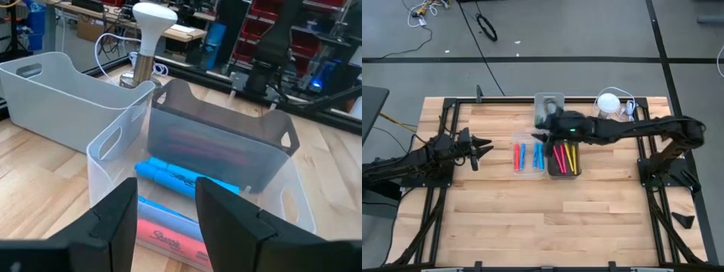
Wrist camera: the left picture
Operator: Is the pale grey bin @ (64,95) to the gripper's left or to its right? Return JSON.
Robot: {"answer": "left"}
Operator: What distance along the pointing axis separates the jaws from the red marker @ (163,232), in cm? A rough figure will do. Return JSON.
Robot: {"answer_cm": 10}
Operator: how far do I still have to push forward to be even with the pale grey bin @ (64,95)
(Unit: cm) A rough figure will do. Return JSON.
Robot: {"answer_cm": 21}
